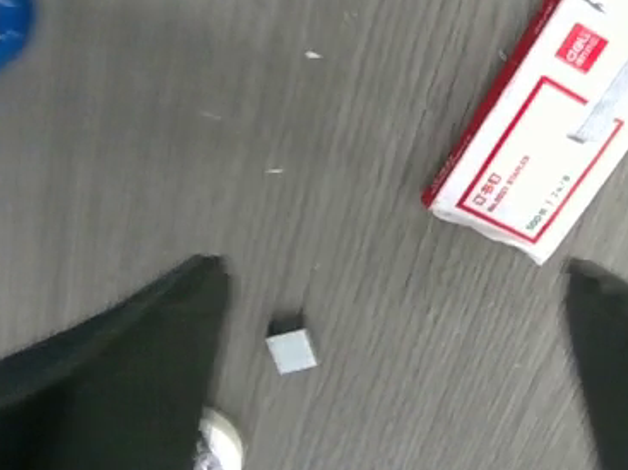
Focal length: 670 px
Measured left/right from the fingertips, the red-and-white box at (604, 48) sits 53 mm right.
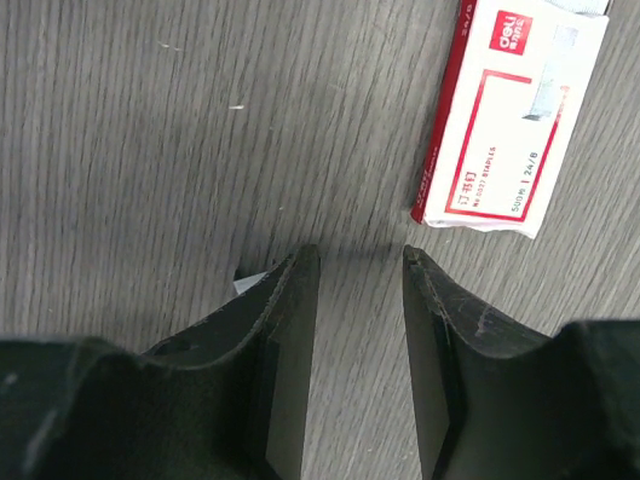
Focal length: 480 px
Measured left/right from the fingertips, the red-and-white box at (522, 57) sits 45 mm right.
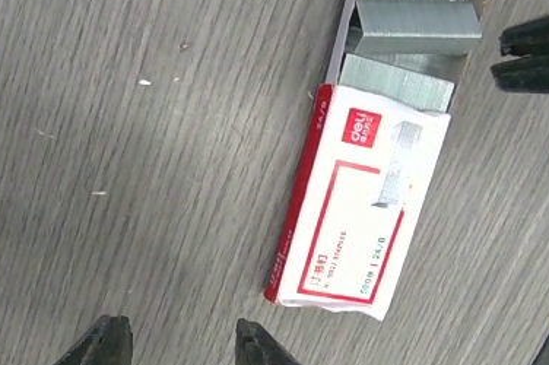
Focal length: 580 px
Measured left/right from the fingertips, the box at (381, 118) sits 58 mm right.
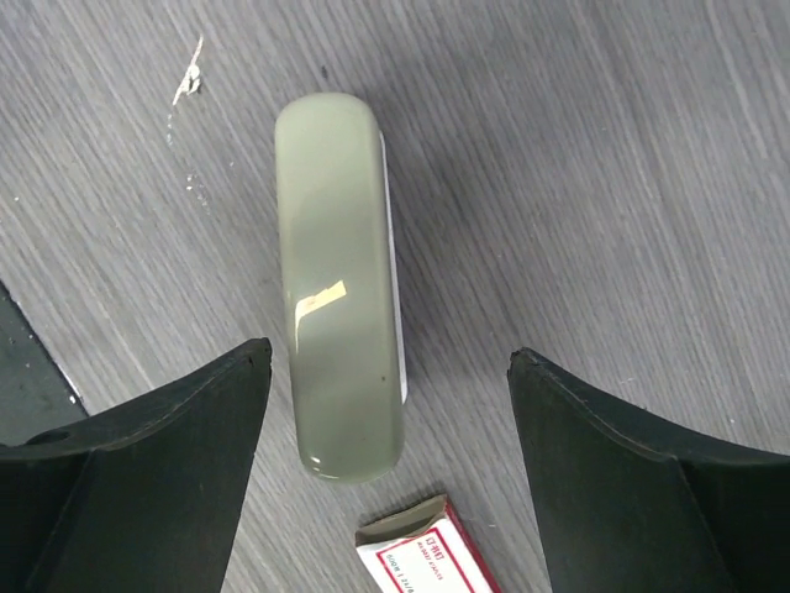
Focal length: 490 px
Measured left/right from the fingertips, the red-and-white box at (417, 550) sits 11 mm right.
